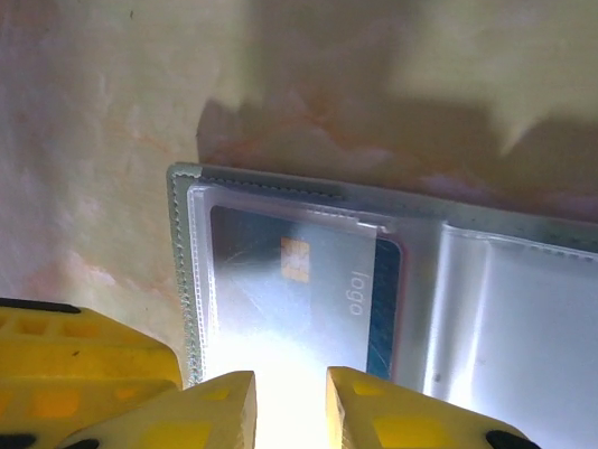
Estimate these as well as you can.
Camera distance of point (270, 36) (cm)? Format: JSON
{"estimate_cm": 10.8}
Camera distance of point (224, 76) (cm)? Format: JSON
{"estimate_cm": 12.0}
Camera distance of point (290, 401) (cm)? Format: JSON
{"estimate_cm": 13.3}
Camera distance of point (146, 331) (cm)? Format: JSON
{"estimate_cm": 18.0}
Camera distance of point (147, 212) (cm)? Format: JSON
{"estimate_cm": 15.7}
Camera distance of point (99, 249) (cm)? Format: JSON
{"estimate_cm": 18.3}
